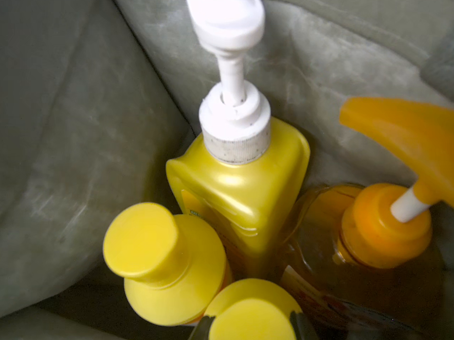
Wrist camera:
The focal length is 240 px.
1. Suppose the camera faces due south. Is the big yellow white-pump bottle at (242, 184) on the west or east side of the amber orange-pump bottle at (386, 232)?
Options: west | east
east
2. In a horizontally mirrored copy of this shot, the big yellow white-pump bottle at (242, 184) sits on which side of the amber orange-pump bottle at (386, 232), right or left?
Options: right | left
right
